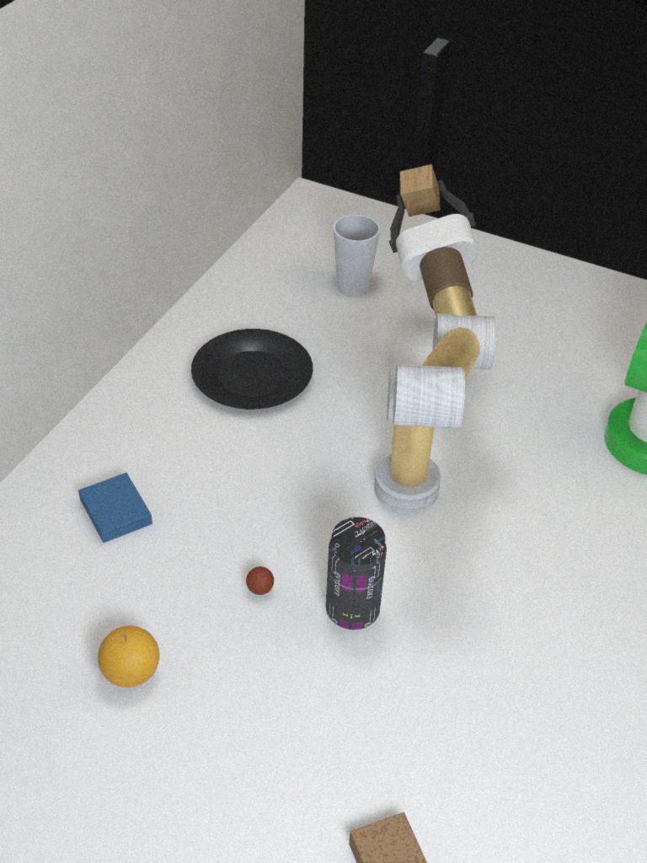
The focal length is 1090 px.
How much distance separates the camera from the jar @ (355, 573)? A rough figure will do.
The depth of the jar @ (355, 573) is 1.2 m.
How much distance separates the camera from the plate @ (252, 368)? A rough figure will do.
The depth of the plate @ (252, 368) is 1.6 m.
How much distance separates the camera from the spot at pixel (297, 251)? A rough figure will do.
The depth of the spot at pixel (297, 251) is 1.8 m.
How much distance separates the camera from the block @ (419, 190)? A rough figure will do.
The depth of the block @ (419, 190) is 1.5 m.
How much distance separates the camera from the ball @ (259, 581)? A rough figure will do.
The depth of the ball @ (259, 581) is 1.3 m.
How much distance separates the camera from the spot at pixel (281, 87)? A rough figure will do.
The depth of the spot at pixel (281, 87) is 1.8 m.
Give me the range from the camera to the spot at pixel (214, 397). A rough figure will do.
The camera sees the spot at pixel (214, 397) at a depth of 1.5 m.
